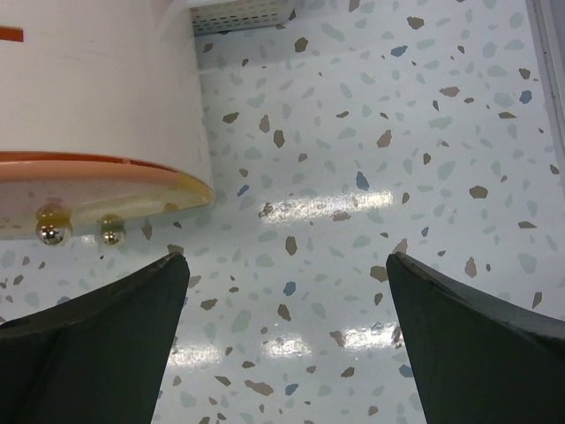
[INFO] straight-line distance the point at column 165, row 280 to the point at column 437, row 115 (inches): 14
[INFO] the point at column 165, row 280 or the point at column 487, row 170 nearer camera: point at column 165, row 280
[INFO] 3D dist the point at column 290, row 325 to the point at column 108, row 210 (inches): 8
